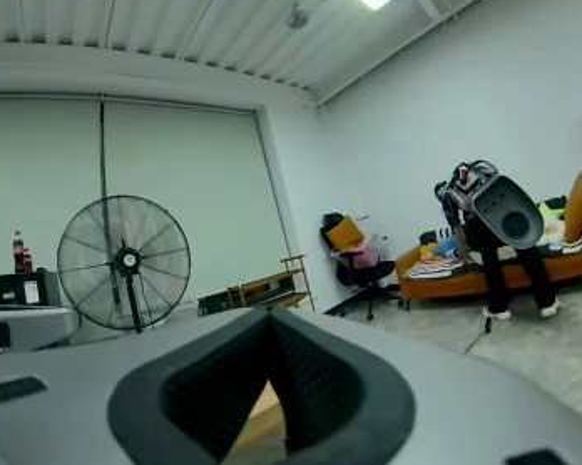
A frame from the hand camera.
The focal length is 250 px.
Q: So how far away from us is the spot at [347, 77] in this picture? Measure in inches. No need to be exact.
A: 108 in.
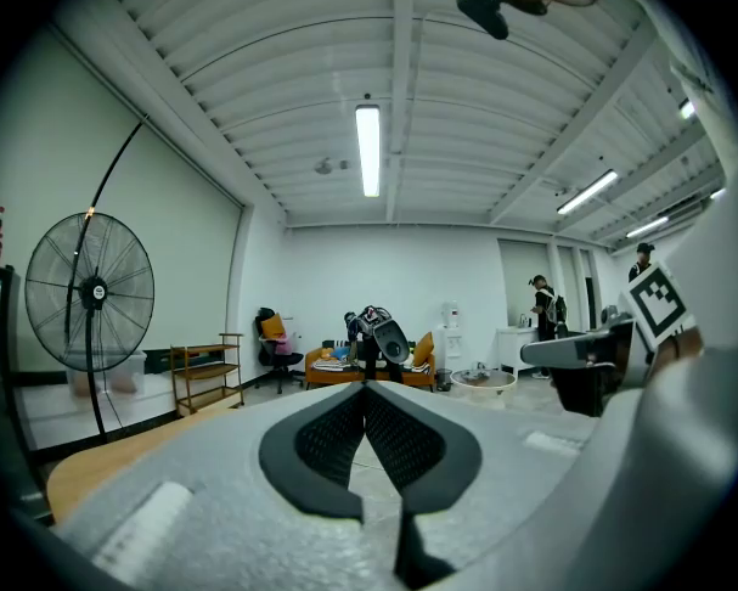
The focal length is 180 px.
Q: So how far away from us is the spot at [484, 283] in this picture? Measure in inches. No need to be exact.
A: 116 in.
